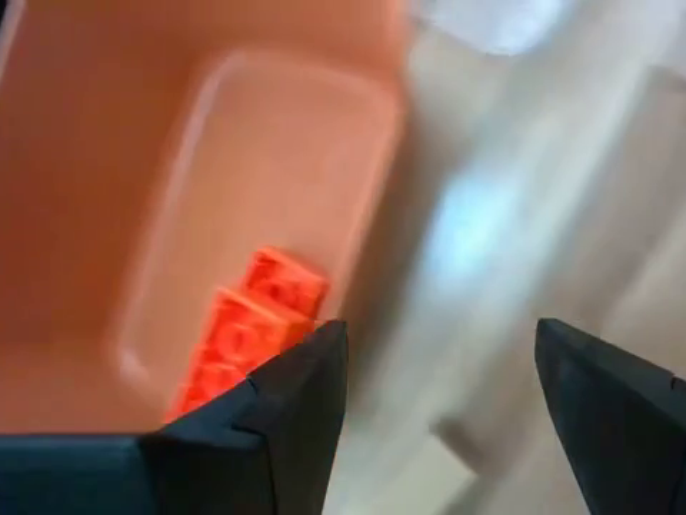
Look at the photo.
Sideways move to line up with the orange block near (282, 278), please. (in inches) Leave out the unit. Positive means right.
-2.3

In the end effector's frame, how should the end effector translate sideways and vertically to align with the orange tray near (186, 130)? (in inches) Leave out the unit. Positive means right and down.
[-4.6, -1.5]

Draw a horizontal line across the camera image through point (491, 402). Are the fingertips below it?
no

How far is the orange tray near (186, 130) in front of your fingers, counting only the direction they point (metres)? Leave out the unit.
0.142

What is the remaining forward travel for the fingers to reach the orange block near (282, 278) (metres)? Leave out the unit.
0.078

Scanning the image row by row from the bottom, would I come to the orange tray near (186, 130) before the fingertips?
no

